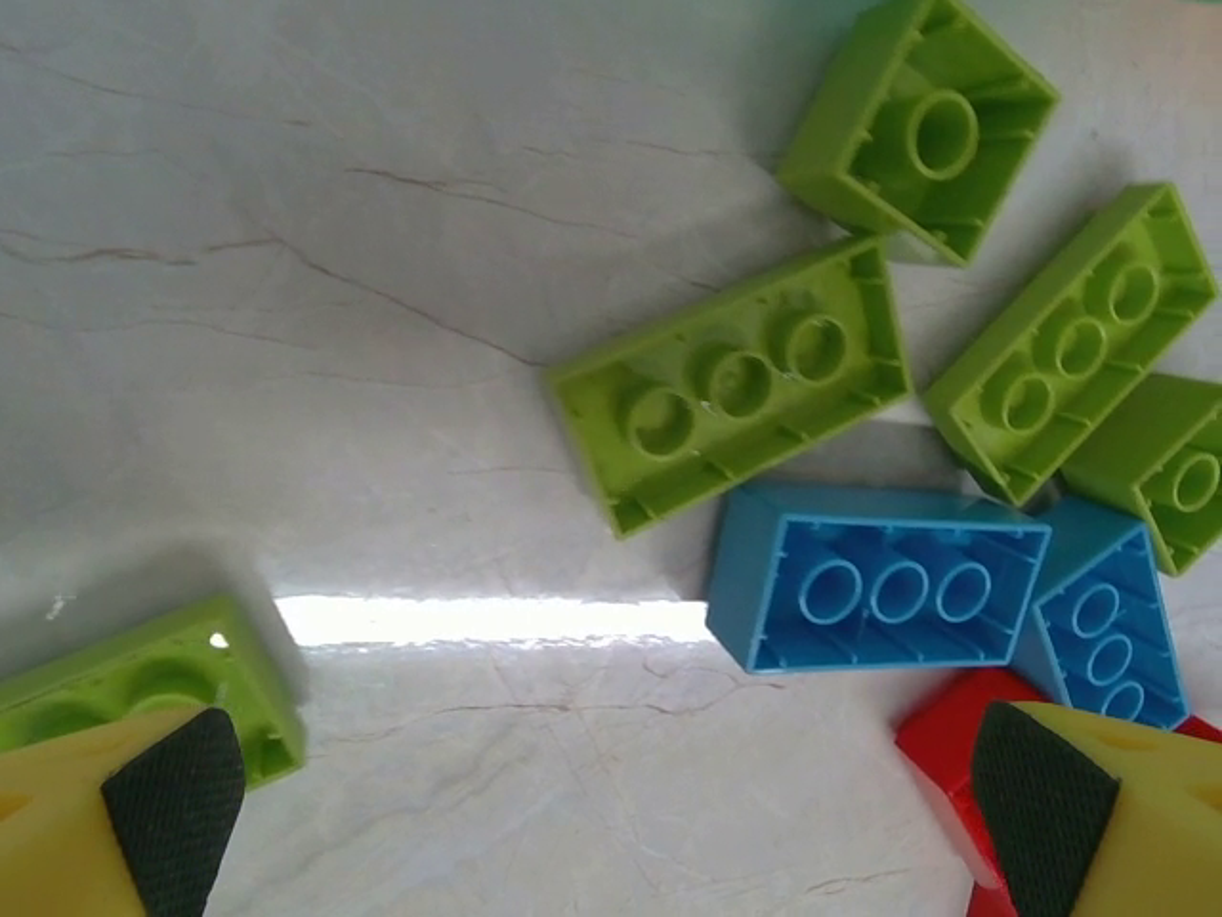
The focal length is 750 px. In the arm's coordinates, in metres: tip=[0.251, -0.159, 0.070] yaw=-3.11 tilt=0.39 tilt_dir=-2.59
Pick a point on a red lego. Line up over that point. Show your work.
Red lego: at (946, 736)
Where the gripper would land: (508, 576)
Offset right in the picture ≈ 0.099 m
Offset up in the picture ≈ -0.051 m
Picture right, in the arm's axes = (cos(yaw), sin(yaw)) = (cos(-3.11), sin(-3.11)) = (-1.000, -0.032)
Picture up, in the arm's axes = (-sin(yaw), cos(yaw)) = (0.032, -1.000)
Move = offset right × picture right + offset up × picture up = 0.099 × (-1.000, -0.032) + (-0.051) × (0.032, -1.000) = (-0.101, 0.048) m
Target = tip + move = (0.251, -0.159) + (-0.101, 0.048) = (0.150, -0.111) m
Length of the move = √((-0.101)² + 0.048²) = 0.112 m
Lined up to begin with (within 0.02 m)? 0.112 ≥ 0.02, so no
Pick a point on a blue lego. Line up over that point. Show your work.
Blue lego: at (883, 577)
Where the gripper would land: (508, 576)
Offset right in the picture ≈ 0.067 m
Offset up in the picture ≈ 0.000 m
Picture right, in the arm's axes = (cos(yaw), sin(yaw)) = (cos(-3.11), sin(-3.11)) = (-1.000, -0.032)
Picture up, in the arm's axes = (-sin(yaw), cos(yaw)) = (0.032, -1.000)
Move = offset right × picture right + offset up × picture up = 0.067 × (-1.000, -0.032) + 0.000 × (0.032, -1.000) = (-0.067, -0.002) m
Target = tip + move = (0.251, -0.159) + (-0.067, -0.002) = (0.184, -0.161) m
Length of the move = √((-0.067)² + (-0.002)²) = 0.067 m
Lined up to begin with (within 0.02 m)? 0.067 ≥ 0.02, so no
